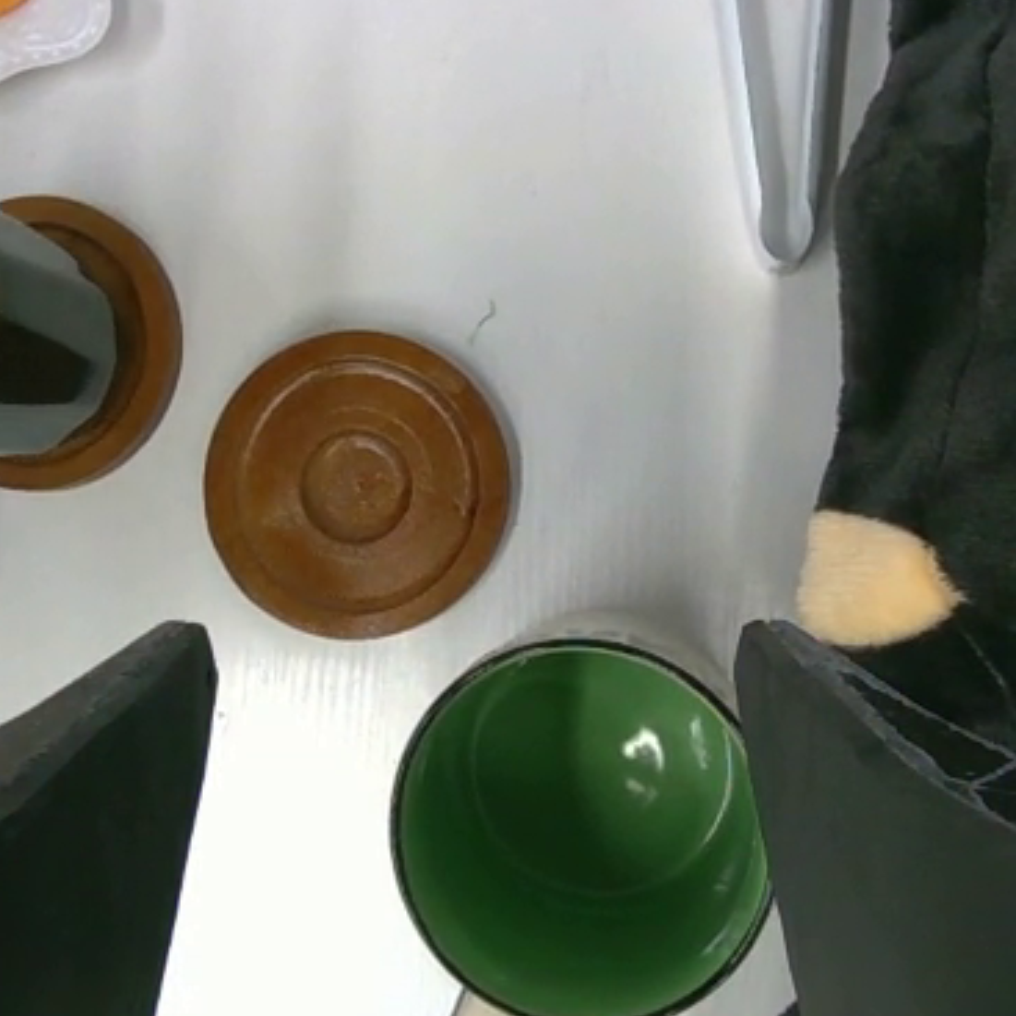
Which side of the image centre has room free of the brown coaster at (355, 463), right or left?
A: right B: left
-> A
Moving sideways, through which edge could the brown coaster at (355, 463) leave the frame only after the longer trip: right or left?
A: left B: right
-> B
